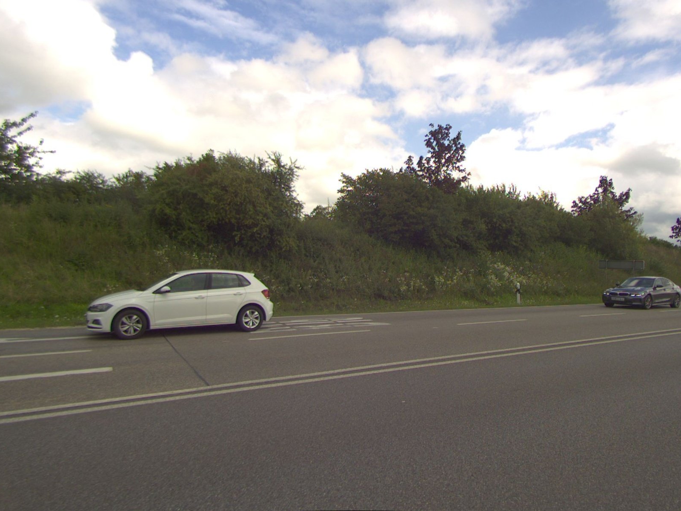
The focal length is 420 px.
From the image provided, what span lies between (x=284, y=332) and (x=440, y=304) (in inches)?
381

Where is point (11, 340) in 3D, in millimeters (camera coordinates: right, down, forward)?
(-6255, 1562, 8178)

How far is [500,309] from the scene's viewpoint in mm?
15197

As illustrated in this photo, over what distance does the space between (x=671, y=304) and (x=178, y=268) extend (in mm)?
22037

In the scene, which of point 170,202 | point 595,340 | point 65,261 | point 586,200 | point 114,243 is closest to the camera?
point 595,340

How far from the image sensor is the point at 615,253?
112 feet

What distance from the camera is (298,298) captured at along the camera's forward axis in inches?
670

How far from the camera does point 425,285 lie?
20928 mm

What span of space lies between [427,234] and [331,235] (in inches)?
219

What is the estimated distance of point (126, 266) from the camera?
15578 millimetres

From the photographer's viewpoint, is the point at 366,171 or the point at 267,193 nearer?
the point at 267,193

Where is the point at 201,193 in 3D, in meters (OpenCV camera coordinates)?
(-5.93, -2.53, 18.07)

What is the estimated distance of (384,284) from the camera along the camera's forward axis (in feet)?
63.6

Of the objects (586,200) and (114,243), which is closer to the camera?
(114,243)

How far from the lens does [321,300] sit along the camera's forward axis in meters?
17.5

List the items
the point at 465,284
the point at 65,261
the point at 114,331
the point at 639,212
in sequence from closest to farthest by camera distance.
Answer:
the point at 114,331 < the point at 65,261 < the point at 465,284 < the point at 639,212

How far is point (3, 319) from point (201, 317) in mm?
6106

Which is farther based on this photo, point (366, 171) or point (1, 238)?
point (366, 171)

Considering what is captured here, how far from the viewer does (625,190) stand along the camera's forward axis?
117 ft

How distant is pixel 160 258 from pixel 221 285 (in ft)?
25.7

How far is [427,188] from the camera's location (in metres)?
24.3

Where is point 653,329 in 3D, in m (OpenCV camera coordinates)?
(7.87, 1.78, 10.25)

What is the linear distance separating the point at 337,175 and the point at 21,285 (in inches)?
650
